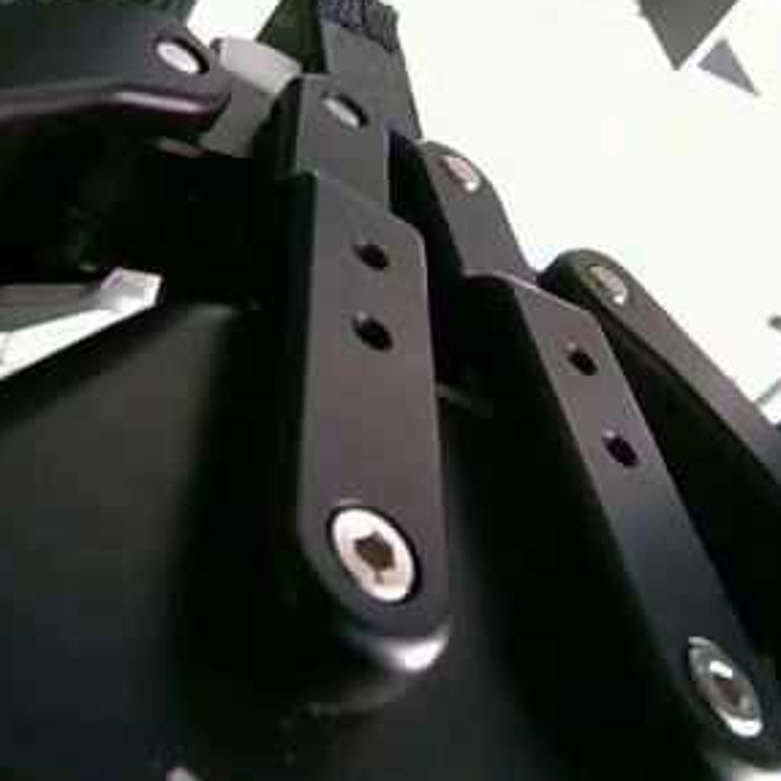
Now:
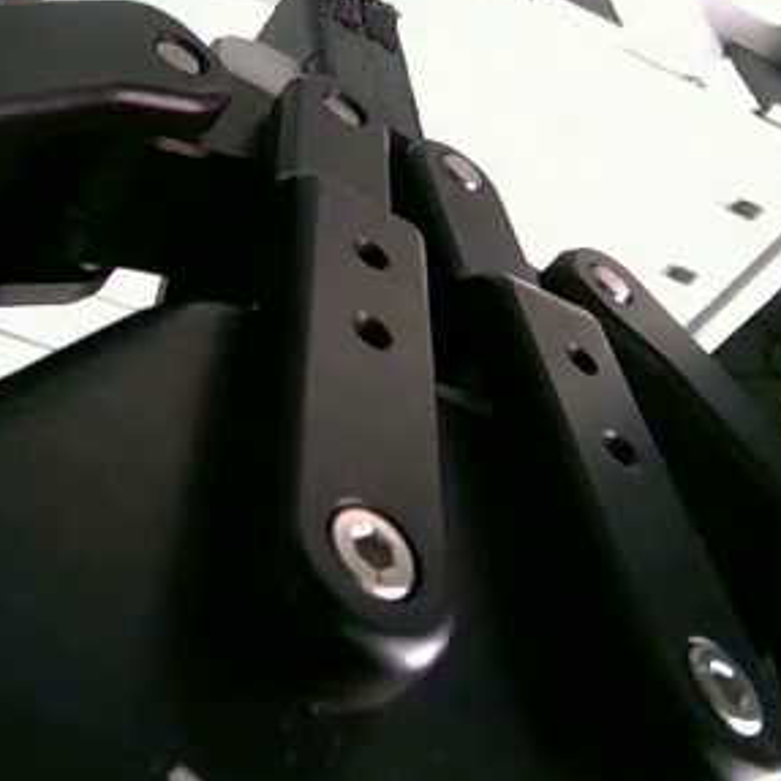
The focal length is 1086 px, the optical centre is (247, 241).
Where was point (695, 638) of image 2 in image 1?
on the gripper
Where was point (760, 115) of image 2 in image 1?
out of view
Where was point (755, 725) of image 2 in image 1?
on the gripper
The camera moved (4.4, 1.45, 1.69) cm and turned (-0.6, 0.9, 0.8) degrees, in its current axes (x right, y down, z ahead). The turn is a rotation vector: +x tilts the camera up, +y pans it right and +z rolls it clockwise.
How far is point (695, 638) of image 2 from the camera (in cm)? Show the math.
Match in image 1: it moves with the camera, so can't triangulate
Estimated depth ~ 7.8 cm
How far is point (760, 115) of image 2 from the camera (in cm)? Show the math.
Match in image 1: out of view, so can't triangulate
Estimated depth ~ 40.8 cm
